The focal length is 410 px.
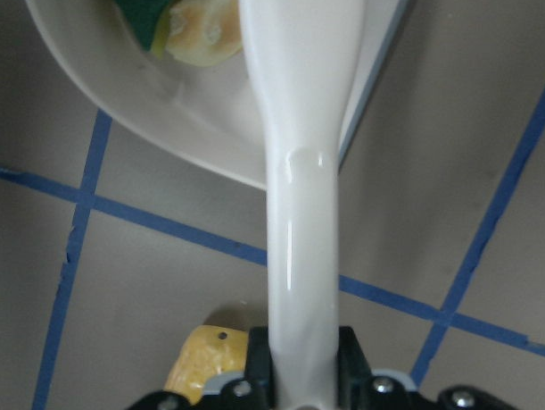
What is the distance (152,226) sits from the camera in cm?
26.0

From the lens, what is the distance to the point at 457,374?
26.9 cm

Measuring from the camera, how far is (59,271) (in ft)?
0.895

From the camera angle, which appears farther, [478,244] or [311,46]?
[478,244]

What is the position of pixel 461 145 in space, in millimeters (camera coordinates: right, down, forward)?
(108, -34, 234)

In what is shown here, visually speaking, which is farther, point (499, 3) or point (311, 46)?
point (499, 3)

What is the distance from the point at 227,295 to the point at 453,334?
14.6cm

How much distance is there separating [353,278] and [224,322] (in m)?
0.089

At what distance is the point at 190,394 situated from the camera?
0.226 m

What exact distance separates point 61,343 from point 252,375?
22.0cm

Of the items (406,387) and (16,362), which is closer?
(406,387)

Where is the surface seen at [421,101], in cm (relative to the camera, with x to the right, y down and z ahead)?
(8.3, -5.8, 23.0)

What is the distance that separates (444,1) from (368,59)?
0.049 metres

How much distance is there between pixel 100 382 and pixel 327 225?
240mm

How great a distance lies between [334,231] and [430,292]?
0.151 meters

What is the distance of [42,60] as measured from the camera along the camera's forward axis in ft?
0.790

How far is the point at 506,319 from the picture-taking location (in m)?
0.257

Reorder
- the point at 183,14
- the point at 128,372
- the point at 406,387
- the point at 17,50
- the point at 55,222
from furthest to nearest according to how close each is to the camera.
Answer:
the point at 128,372 → the point at 55,222 → the point at 17,50 → the point at 183,14 → the point at 406,387

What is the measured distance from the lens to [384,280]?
0.257 meters

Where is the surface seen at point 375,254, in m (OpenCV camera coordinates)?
(0.063, 0.030, 0.253)

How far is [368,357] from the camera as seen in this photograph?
0.270 metres

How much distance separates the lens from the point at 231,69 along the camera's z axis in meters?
0.231

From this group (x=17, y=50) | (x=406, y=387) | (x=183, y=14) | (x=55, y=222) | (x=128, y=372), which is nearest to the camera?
(x=406, y=387)
